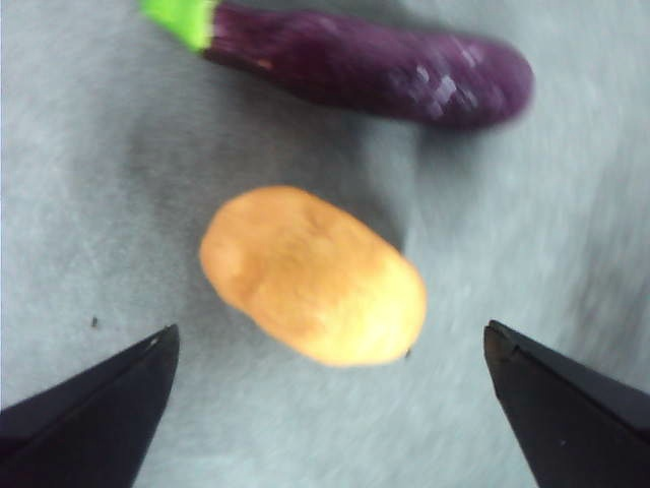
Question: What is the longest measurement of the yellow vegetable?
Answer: 9.2 centimeters

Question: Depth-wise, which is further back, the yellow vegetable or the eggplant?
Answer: the eggplant

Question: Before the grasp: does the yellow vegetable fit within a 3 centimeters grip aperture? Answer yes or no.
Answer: no

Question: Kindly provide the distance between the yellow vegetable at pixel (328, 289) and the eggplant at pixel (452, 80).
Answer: 10.5 centimeters

